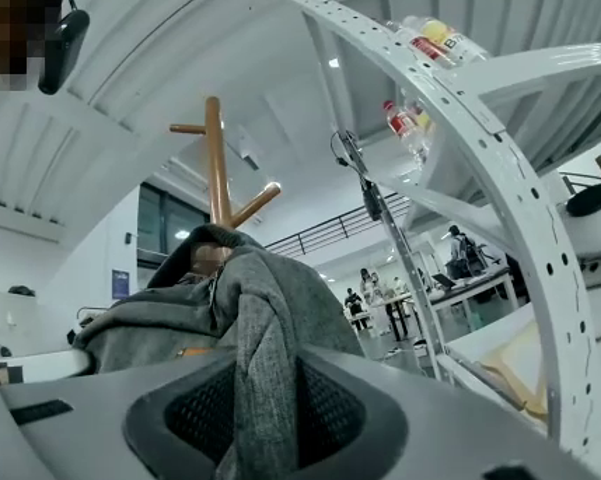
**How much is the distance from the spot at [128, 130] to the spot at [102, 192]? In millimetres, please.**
768

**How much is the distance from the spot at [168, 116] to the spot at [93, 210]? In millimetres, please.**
1408

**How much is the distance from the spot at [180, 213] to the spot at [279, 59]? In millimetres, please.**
4591

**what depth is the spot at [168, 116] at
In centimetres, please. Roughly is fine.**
141

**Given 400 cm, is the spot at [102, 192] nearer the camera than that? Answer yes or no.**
yes

